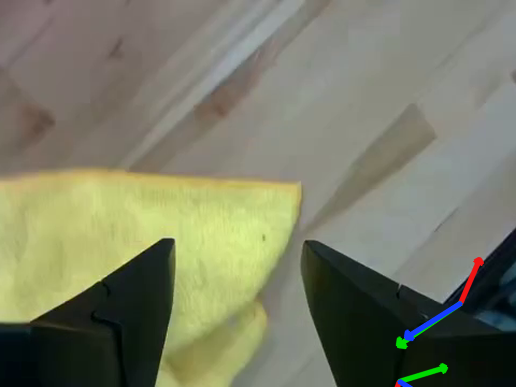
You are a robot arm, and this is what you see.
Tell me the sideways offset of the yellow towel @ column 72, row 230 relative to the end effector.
3.3 inches to the left
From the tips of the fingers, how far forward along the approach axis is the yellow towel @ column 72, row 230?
Approximately 2.7 inches
